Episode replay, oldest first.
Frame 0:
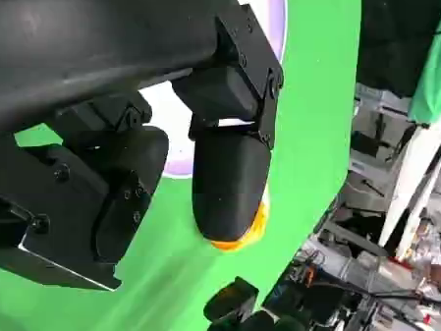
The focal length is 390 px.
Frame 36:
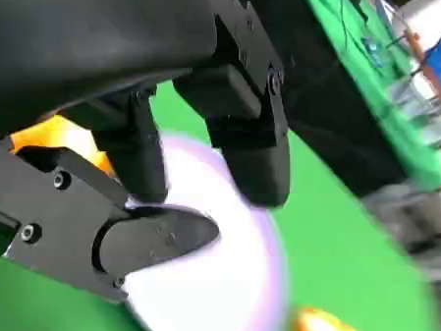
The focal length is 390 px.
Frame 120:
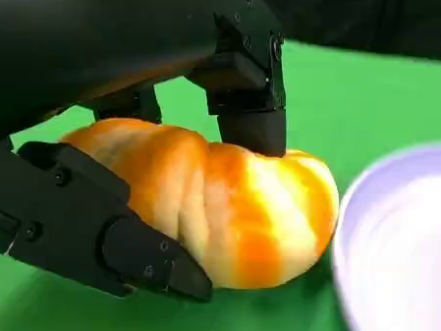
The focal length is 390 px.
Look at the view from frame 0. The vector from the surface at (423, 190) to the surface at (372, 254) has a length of 0.59 m.
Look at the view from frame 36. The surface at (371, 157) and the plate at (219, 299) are 0.77 m apart.
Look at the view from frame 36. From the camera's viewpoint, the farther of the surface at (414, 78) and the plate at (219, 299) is the surface at (414, 78).
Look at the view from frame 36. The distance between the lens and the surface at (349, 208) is 0.63 m.
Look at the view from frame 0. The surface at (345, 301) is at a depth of 2.81 m.
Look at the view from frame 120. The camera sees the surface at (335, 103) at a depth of 0.31 m.
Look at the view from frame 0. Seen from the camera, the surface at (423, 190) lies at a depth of 2.58 m.
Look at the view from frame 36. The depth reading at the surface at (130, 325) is 0.26 m.
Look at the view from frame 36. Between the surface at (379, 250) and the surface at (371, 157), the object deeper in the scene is the surface at (371, 157).
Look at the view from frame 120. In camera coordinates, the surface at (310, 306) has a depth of 0.15 m.
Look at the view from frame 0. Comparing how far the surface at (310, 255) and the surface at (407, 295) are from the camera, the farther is the surface at (310, 255).
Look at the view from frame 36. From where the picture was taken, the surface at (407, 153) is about 0.94 m away.
